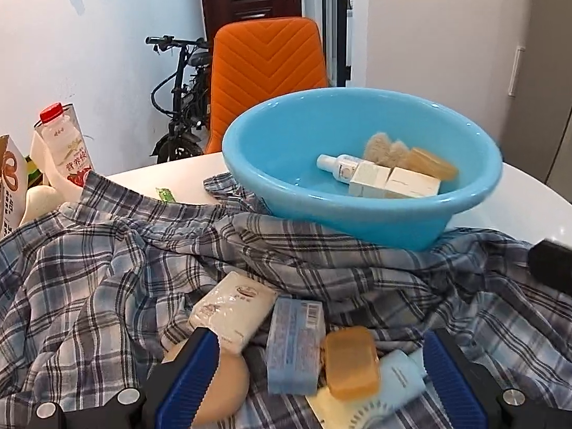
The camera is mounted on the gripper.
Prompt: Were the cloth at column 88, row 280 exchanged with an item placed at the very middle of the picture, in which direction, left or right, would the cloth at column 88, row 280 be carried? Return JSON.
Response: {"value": "right"}

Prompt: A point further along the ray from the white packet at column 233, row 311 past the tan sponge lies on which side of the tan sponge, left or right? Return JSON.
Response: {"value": "right"}

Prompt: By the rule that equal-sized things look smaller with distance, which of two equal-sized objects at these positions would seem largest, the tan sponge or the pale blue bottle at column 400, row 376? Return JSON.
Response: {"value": "the pale blue bottle"}

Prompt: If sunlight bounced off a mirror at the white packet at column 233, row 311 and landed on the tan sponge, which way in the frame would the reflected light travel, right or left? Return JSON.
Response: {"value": "right"}

